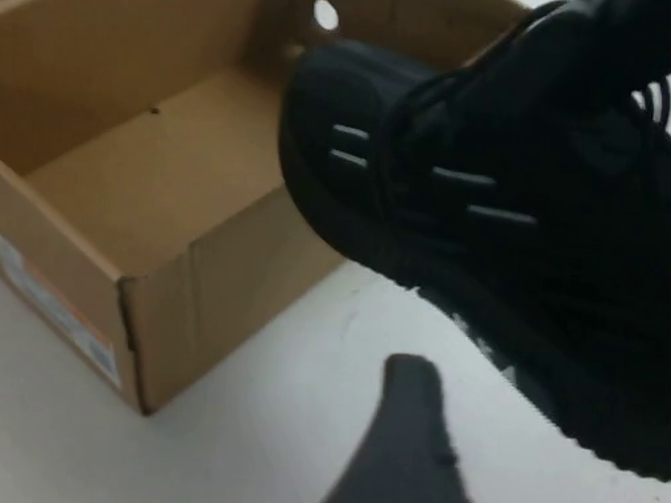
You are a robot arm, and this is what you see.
Operator: Range to the surface at column 270, row 70?
Robot: It's about 63.3cm away.
Operator: Camera-wise, the surface at column 430, row 406 or the surface at column 62, row 366, which is closer?
Robot: The surface at column 430, row 406 is nearer.
Operator: depth from camera for the surface at column 408, row 327
Robot: Roughly 50.3cm.
Operator: Can you tell me whether the surface at column 86, row 494 or the surface at column 115, row 80 is closer to the camera?
Robot: The surface at column 86, row 494 is nearer.
